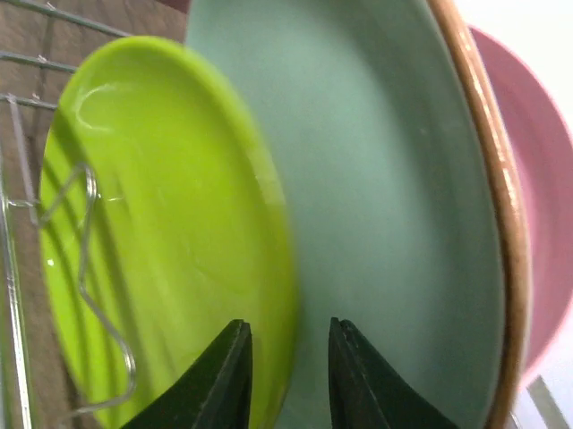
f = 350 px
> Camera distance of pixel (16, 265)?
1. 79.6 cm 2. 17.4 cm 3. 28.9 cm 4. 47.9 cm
2.
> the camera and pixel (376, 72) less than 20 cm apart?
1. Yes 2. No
1.
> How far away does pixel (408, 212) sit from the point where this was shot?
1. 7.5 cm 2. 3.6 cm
1.
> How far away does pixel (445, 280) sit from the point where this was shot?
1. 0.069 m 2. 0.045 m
1.
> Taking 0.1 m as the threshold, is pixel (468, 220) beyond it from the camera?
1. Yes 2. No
2.
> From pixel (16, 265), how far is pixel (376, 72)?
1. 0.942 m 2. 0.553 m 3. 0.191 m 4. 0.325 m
3.
